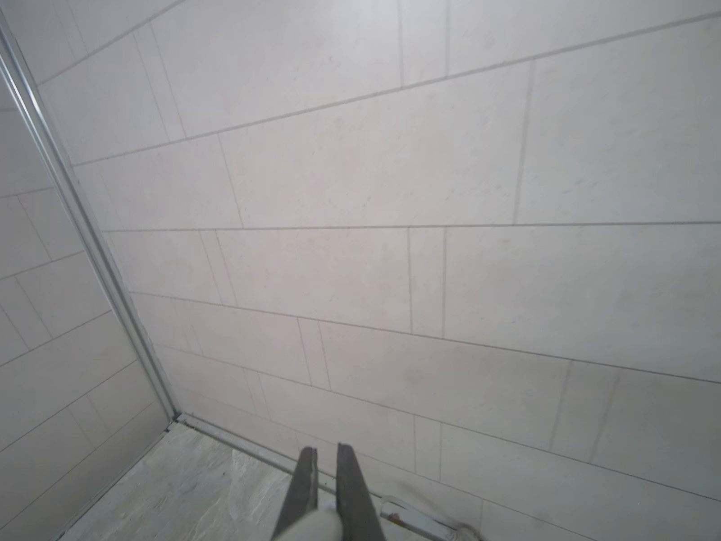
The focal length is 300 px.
The extra depth of the point at (342, 419) over the point at (324, 99) is 19.5 centimeters.
The segment joining the point at (66, 239) and the point at (342, 419) has a length of 61.0 centimeters.
The range from the camera to the point at (365, 109) is 28.8 centimeters.
In this image, the depth of the point at (666, 374) is roughly 29.1 centimeters.
